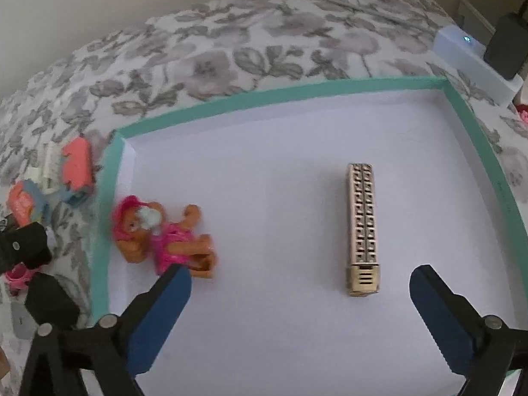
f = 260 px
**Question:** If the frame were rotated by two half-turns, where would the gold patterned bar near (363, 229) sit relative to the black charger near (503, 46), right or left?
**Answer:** Left

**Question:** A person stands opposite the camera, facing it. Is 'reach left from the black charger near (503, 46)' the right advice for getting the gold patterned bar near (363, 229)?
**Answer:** No

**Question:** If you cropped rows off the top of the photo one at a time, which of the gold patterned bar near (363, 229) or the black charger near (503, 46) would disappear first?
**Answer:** The black charger

